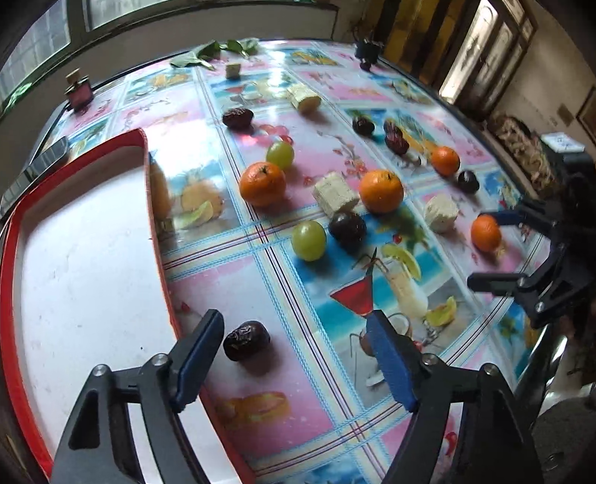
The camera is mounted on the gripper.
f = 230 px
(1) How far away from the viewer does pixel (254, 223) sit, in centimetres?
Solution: Roughly 16.5 cm.
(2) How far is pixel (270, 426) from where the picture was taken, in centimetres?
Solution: Roughly 10.2 cm.
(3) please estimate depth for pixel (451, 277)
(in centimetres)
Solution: Roughly 16.5 cm.
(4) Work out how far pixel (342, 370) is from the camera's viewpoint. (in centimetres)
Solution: Roughly 12.3 cm.
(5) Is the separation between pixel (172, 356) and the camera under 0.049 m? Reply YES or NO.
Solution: NO.
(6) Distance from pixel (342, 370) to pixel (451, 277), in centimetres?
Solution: Roughly 12.2 cm.
